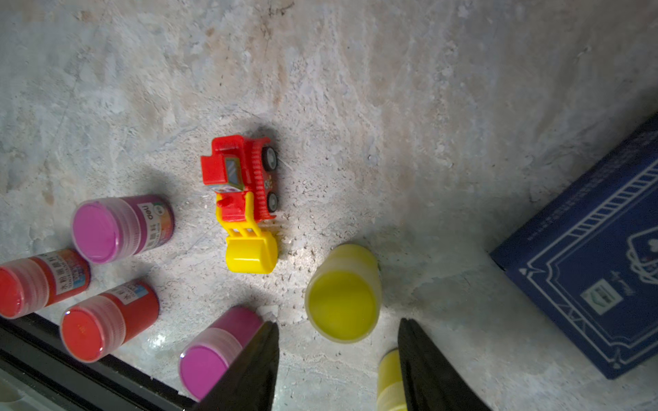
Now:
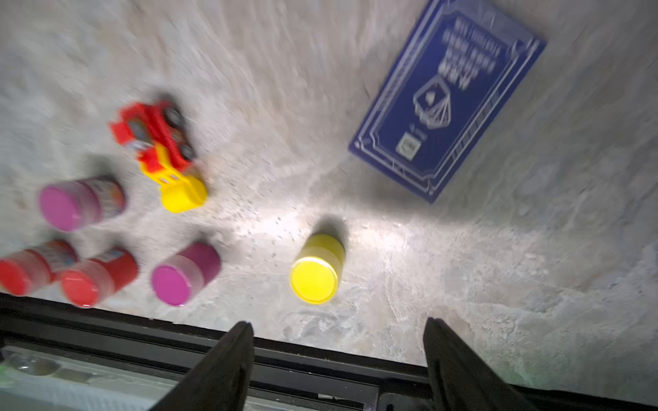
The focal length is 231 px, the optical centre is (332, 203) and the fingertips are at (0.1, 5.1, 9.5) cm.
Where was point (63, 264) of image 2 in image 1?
[71, 286]
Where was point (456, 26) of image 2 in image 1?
out of view
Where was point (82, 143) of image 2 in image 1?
[144, 152]
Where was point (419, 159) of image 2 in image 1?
[613, 318]
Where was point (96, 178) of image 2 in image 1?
[148, 200]
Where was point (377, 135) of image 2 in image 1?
[558, 269]
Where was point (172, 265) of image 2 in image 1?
[213, 348]
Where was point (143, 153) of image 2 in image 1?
[226, 196]
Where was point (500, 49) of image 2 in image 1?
out of view
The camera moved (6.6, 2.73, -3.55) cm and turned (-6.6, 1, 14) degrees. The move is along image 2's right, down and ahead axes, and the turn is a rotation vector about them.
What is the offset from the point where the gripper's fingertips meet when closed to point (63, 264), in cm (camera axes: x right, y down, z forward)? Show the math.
Match in image 1: (71, 286)
Lens distortion: small
With the camera's turn undone = (71, 286) rotated by (6.6, -1, -14) degrees = (99, 317)
Parallax in y = 317 − 264 = 53 px
Pixels from centre = 317 − 203 = 114 px
Depth = (focal length × move down − pixels from centre × move ahead) ÷ parallax = (231 × 2.73 − 114 × (-3.55)) ÷ 53 = (630.63 − (-404.7)) ÷ 53 = 1035.33 ÷ 53 = 19.5 cm
Right of the camera ≈ -22.8 cm
Down from the camera ≈ 4.9 cm
From the fingertips = (right, down, depth) − fingertips = (-22.8, 4.9, 19.5) − (0.1, 5.1, 9.5) = (-22.9, -0.2, 10.0) cm
Between the fingers? no
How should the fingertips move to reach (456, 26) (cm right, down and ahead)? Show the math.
Match in image 1: out of view, so can't triangulate
Estimated depth ≈ 11.5 cm
Right of the camera ≈ 6.2 cm
Down from the camera ≈ -8.3 cm
From the fingertips = (right, down, depth) − fingertips = (6.2, -8.3, 11.5) − (0.1, 5.1, 9.5) = (6.1, -13.4, 2.0) cm
Between the fingers? no
